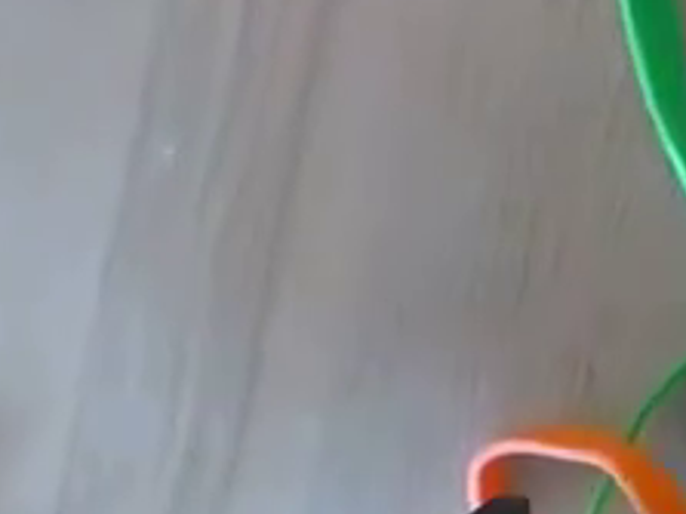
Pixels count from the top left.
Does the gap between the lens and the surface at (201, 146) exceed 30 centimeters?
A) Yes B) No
B
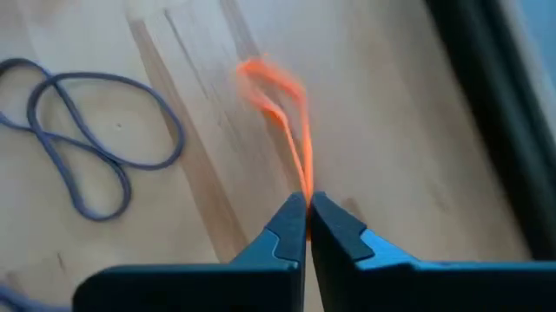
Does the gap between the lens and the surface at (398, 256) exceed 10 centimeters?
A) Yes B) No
B
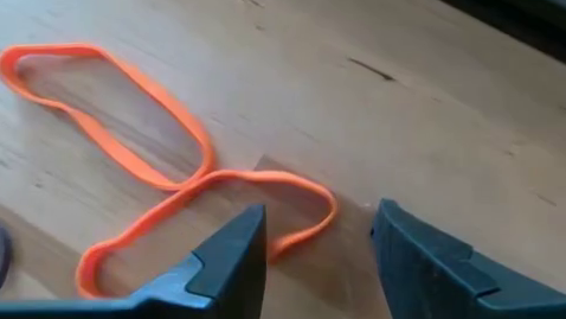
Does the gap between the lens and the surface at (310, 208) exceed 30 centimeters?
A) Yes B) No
B
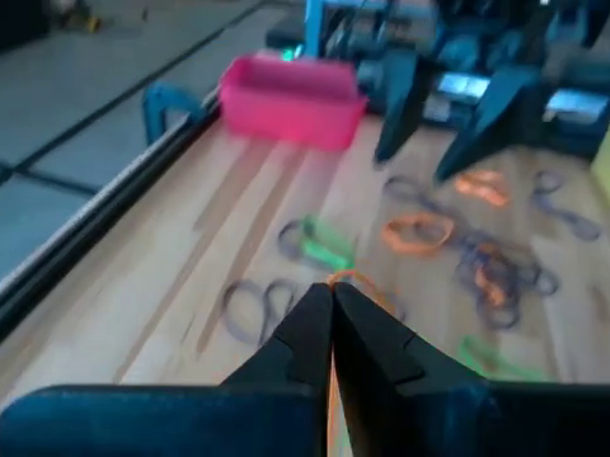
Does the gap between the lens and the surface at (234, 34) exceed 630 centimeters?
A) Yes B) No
B
